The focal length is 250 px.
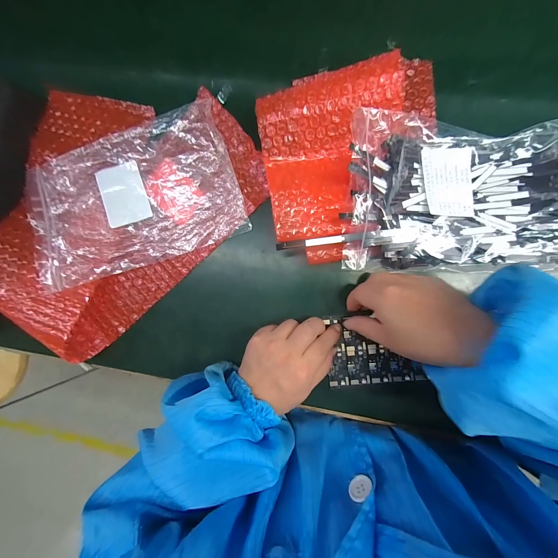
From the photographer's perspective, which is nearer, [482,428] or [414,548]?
[414,548]

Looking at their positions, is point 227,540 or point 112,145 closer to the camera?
point 227,540

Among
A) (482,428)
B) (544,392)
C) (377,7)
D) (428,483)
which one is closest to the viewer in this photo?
(544,392)

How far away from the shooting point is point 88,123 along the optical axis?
301 millimetres

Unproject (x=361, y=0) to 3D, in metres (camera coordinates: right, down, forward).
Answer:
(0.120, -0.407, 0.364)

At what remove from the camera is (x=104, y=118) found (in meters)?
0.300

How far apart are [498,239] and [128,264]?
39.3 cm

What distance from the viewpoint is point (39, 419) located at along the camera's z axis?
38.53 inches

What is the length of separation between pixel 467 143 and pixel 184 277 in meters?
0.331

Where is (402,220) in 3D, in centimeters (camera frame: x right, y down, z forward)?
(11.9, -5.6, 24.1)

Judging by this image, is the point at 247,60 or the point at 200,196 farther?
the point at 247,60

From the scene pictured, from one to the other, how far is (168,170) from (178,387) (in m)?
0.234

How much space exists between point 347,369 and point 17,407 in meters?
1.257

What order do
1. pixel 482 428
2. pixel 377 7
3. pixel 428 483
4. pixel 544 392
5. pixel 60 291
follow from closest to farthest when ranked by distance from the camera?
pixel 544 392 < pixel 482 428 < pixel 428 483 < pixel 60 291 < pixel 377 7

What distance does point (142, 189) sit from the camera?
0.953 feet

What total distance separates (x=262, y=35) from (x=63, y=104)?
30.4cm

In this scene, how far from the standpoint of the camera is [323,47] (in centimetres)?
40.4

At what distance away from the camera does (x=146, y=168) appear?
0.937 ft

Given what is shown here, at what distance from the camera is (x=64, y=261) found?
0.911 ft

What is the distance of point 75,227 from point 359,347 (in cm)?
35.2

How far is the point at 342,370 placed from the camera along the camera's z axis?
0.273 metres

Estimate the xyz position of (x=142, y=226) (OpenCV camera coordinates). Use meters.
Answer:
(-0.159, -0.061, 0.290)

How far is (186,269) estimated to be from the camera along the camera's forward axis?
28.9 centimetres
